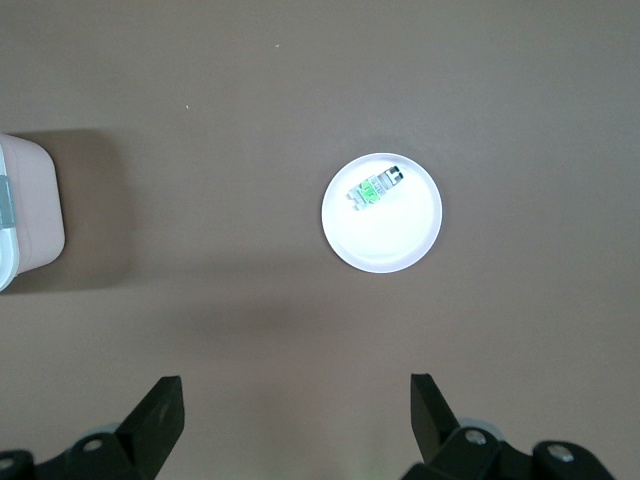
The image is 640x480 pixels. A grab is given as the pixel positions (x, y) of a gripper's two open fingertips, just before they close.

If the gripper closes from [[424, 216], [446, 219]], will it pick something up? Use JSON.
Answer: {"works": true}

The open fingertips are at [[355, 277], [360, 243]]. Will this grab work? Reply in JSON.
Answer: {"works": true}

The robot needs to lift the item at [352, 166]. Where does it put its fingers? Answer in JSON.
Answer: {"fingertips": [[378, 278], [379, 250]]}

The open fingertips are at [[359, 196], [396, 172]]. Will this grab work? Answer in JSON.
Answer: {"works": false, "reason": "too_narrow"}

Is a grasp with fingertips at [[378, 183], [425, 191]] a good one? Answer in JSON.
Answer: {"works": false, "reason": "finger_hits_object"}

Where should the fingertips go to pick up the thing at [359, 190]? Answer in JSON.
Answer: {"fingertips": [[365, 171], [386, 201]]}

